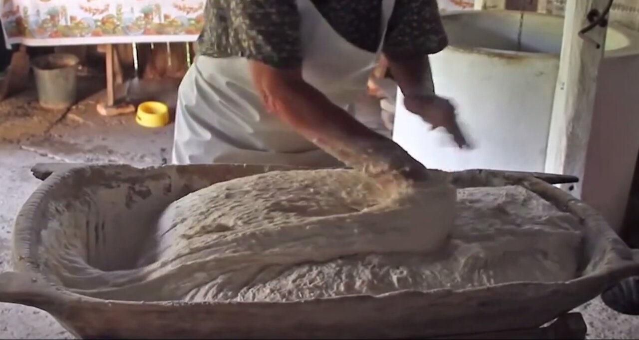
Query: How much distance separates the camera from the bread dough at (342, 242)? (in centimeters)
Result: 228.1 cm
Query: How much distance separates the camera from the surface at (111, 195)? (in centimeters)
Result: 249.4 cm
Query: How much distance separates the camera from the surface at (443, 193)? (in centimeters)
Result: 236.5 cm
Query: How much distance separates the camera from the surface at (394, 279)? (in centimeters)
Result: 224.5 cm
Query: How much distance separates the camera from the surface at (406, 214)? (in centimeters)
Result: 231.8 cm
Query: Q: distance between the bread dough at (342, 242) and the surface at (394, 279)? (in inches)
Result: 5.2 in
